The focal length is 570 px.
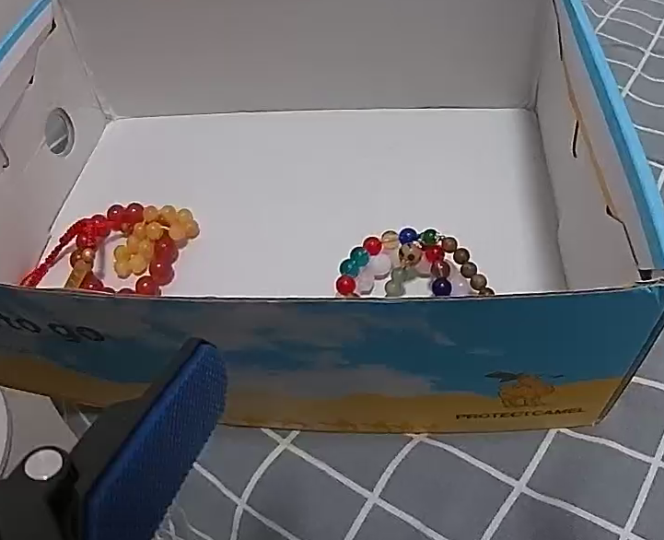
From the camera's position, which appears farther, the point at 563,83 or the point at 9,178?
the point at 9,178

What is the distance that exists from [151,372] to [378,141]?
0.699 ft

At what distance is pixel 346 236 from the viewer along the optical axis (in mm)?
314

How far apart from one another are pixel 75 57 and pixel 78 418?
0.24 metres

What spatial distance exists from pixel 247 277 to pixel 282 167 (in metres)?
0.08

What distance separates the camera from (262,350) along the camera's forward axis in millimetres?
184

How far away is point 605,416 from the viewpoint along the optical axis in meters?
0.22

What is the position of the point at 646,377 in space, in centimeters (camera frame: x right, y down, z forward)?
(14.2, 5.4, 23.1)

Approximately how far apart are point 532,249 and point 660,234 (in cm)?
14.2

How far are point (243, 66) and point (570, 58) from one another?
8.58 inches

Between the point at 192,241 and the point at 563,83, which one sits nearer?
the point at 563,83

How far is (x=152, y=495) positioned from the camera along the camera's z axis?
3.45 inches

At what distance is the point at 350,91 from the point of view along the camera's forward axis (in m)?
0.37

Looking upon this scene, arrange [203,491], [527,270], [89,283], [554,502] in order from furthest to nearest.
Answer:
[89,283], [527,270], [203,491], [554,502]

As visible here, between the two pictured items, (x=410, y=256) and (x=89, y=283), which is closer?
(x=410, y=256)

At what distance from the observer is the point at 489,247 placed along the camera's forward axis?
0.29m

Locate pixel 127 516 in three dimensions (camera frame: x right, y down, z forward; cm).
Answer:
(-3.3, 3.8, 7.9)

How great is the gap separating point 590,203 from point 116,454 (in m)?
0.21

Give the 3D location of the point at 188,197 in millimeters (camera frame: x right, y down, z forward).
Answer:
(-93, -43, 353)

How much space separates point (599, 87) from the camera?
0.635 feet

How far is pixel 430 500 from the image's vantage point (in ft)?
0.72

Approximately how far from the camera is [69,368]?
0.761 ft

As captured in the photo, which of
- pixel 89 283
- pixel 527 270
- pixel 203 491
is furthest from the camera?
pixel 89 283
